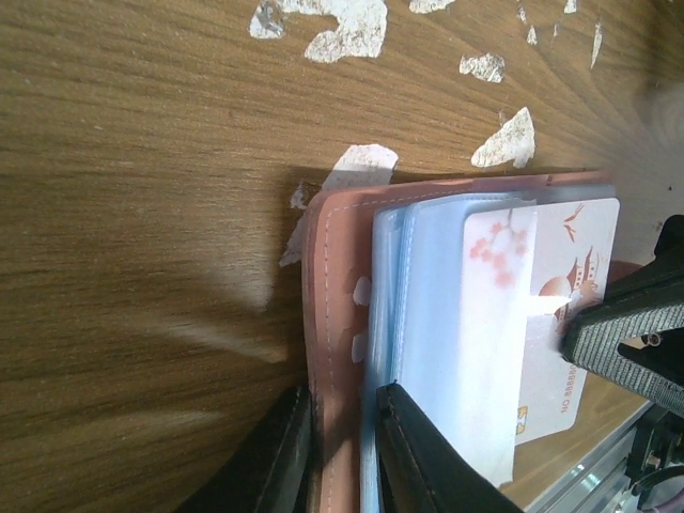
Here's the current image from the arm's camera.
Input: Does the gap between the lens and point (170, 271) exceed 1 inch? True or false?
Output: True.
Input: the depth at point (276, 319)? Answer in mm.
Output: 88 millimeters.
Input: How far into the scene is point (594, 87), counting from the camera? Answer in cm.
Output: 15.5 centimeters.
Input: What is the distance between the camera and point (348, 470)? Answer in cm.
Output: 10.4 centimeters.
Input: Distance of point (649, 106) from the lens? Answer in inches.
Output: 7.6 inches.
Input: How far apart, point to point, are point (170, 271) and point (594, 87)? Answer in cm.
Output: 16.3 centimeters.
